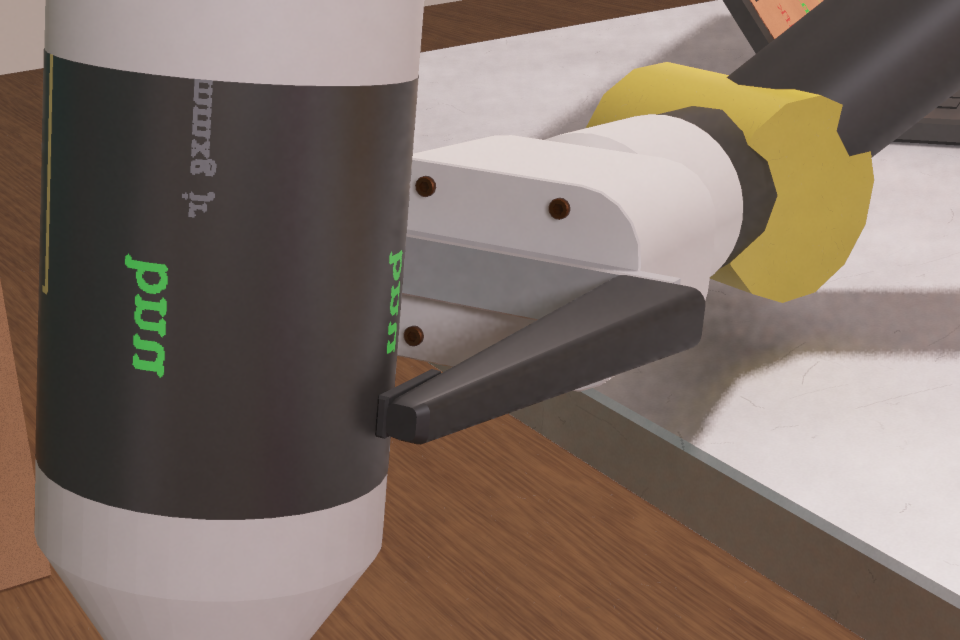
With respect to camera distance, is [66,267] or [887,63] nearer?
[66,267]

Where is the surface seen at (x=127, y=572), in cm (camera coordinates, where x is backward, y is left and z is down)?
(-26.0, 5.6, 4.0)

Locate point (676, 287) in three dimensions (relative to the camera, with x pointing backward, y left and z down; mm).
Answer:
(-353, -43, -7)

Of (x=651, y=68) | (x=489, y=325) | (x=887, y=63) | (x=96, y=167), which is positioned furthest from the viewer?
(x=651, y=68)

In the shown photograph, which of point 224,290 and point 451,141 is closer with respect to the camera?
point 224,290

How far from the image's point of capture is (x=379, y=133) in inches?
10.01

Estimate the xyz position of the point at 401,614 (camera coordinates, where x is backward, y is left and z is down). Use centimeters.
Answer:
(-173.6, 8.4, 31.4)

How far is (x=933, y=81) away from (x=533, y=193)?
0.21 m

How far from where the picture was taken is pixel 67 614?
5.822 ft

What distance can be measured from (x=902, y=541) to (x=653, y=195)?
0.362ft

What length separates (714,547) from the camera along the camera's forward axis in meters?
1.83

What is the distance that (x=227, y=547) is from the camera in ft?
0.85

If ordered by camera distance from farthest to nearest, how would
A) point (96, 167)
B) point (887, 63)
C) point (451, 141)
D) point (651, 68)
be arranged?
point (451, 141), point (651, 68), point (887, 63), point (96, 167)

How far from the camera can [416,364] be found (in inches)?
93.59

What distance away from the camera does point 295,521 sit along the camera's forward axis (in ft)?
0.86

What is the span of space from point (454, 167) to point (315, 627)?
13.4 cm

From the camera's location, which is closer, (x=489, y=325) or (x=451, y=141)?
(x=489, y=325)

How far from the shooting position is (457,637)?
1.69m

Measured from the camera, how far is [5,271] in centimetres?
287.8

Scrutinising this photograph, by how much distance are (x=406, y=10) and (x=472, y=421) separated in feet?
0.23

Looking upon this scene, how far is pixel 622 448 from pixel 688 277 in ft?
0.35

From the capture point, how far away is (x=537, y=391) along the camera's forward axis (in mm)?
298

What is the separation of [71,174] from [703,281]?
0.673 feet
